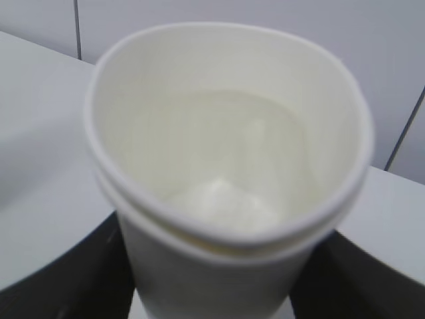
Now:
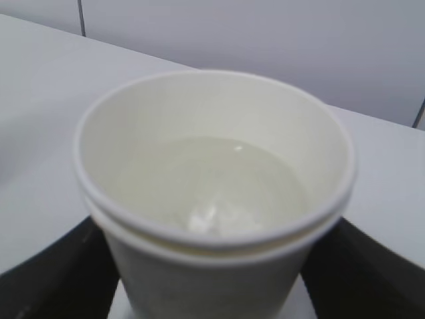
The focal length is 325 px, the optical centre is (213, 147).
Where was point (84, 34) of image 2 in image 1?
[79, 57]
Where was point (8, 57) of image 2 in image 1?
[6, 77]
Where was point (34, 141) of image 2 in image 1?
[30, 170]
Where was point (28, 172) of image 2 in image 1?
[24, 204]
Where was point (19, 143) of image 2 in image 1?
[15, 173]
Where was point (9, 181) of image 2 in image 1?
[6, 213]
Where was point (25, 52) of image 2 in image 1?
[22, 73]
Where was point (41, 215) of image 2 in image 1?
[36, 250]
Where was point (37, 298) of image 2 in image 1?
on the gripper
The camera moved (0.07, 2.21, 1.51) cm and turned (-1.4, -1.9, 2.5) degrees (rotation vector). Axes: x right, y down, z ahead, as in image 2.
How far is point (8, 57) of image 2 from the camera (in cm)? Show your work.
In image 1: (6, 77)
Lens distortion: small
Without the rotation = (6, 77) rotated by (1.4, 1.9, -2.5) degrees = (17, 79)
Shift in y = 79 - 57 = 22 px
Pixels from centre = 79 - 147 = -68 px
Depth = (focal length · move down - pixels from centre · move ahead) / shift = (325 · 2.21 - (-68) · 1.51) / 22 = (718.25 - (-102.68)) / 22 = 820.93 / 22 = 37.3 cm
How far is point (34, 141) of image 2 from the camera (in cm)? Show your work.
In image 1: (30, 170)
Lens distortion: small
Without the rotation = (30, 170) rotated by (1.4, 1.9, -2.5) degrees = (45, 169)
Shift in y = 169 - 141 = 28 px
Pixels from centre = 169 - 147 = 22 px
Depth = (focal length · move down - pixels from centre · move ahead) / shift = (325 · 2.21 - 22 · 1.51) / 28 = (718.25 - 33.22) / 28 = 685.03 / 28 = 24.5 cm
